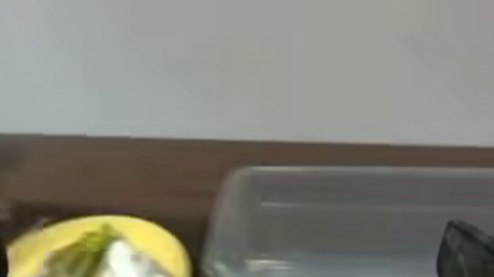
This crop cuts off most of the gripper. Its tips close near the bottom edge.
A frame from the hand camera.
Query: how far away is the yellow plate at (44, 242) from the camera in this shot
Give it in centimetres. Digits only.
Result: 43.0
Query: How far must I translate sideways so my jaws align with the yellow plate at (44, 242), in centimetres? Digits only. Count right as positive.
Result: -16.8
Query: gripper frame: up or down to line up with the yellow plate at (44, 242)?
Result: down
